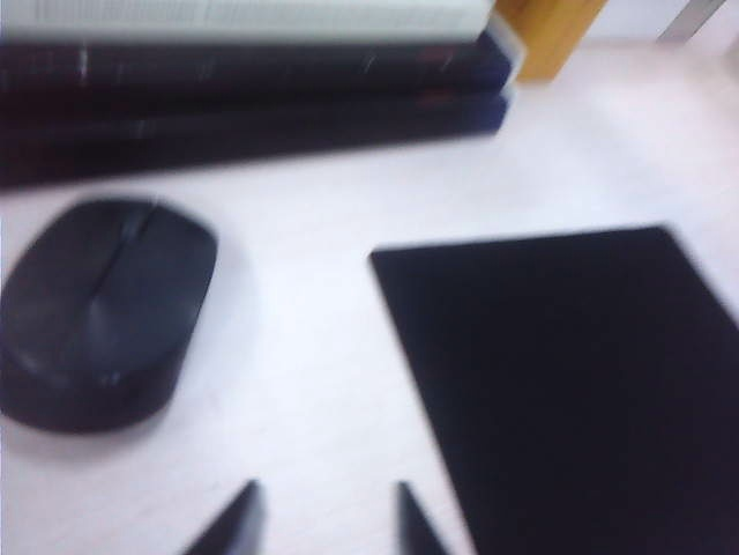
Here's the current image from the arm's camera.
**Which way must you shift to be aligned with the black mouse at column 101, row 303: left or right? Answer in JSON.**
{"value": "left"}

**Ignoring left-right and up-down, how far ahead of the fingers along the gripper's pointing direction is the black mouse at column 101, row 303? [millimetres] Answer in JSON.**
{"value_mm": 76}

